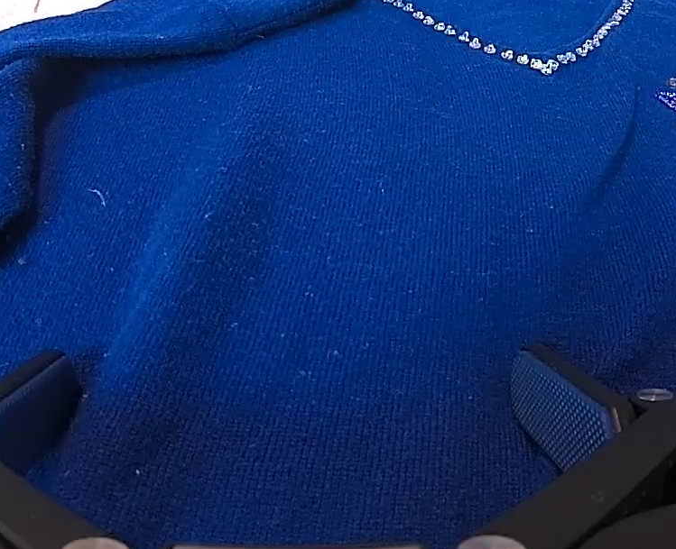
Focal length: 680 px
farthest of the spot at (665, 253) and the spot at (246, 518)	The spot at (665, 253).
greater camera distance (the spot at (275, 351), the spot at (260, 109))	The spot at (260, 109).
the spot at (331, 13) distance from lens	0.26 m.
